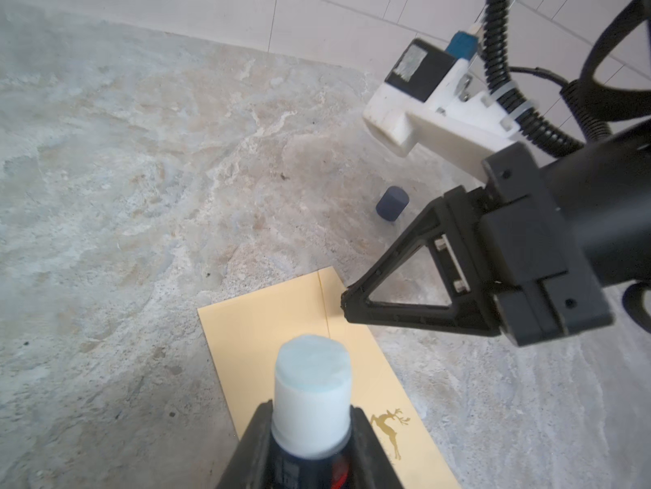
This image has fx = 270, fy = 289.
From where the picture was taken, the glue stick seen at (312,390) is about 2.8 inches away.
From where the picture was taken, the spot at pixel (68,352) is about 5.1 inches away.
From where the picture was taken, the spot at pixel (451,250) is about 5.3 inches away.
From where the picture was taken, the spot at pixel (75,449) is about 4.3 inches away.
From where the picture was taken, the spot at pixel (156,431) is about 4.9 inches away.
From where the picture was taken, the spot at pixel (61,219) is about 6.6 inches away.
